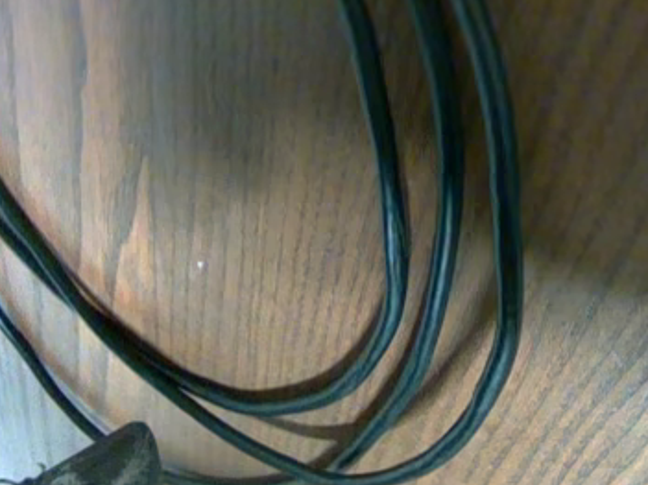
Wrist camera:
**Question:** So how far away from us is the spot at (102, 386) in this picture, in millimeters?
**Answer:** About 229 millimeters.

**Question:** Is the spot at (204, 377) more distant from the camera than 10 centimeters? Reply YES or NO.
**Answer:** YES.

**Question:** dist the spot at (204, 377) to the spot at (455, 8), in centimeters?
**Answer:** About 13.4 centimeters.

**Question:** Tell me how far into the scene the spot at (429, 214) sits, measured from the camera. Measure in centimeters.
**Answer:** About 11.8 centimeters.

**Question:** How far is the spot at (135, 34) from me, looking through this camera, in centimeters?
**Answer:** About 14.4 centimeters.

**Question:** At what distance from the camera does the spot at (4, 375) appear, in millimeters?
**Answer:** About 278 millimeters.

